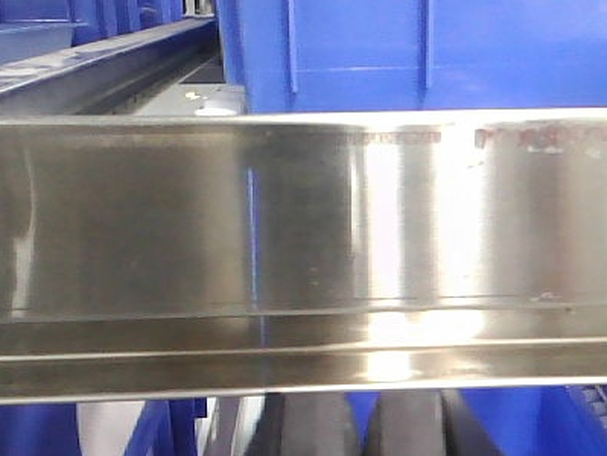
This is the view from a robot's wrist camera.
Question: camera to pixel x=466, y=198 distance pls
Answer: about 0.250 meters

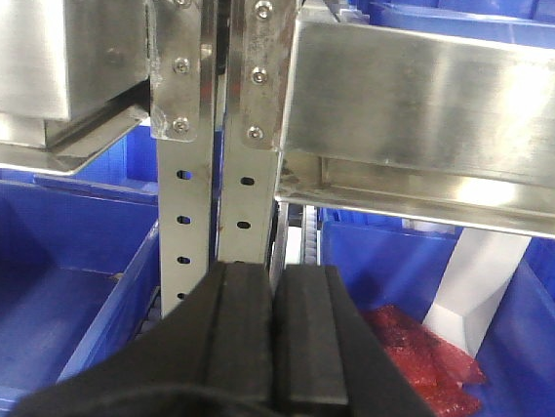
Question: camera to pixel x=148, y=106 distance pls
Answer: about 0.406 meters

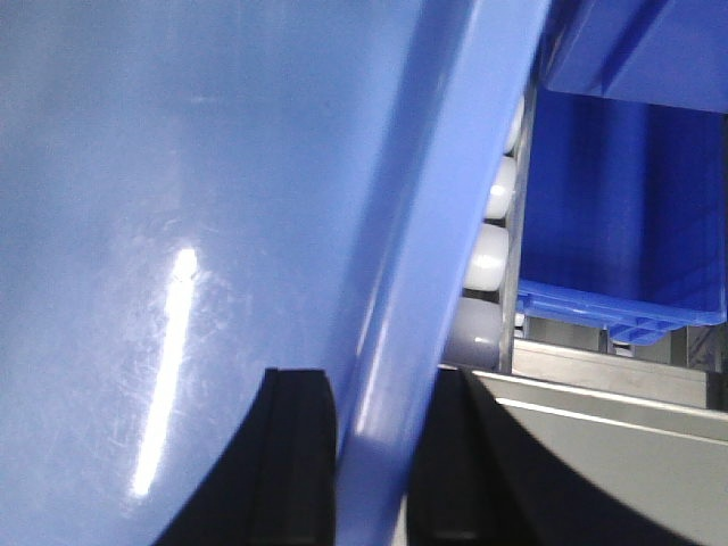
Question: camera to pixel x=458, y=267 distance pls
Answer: about 0.119 meters

